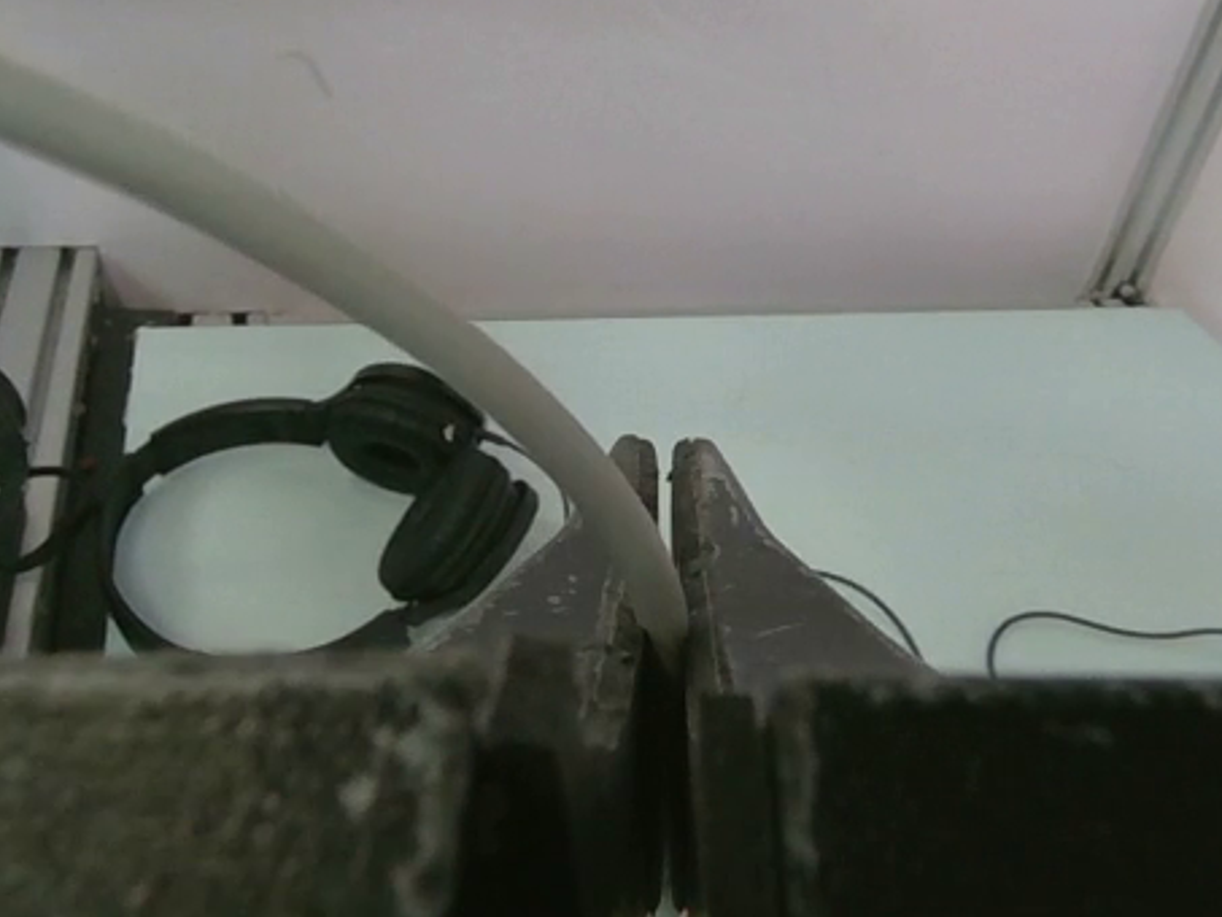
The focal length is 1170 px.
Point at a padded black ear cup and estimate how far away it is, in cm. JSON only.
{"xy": [462, 524], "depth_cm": 45.9}
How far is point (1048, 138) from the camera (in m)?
0.825
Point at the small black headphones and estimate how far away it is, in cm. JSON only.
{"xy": [400, 424], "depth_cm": 50.4}
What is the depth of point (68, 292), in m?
0.633
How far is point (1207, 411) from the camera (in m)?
0.737
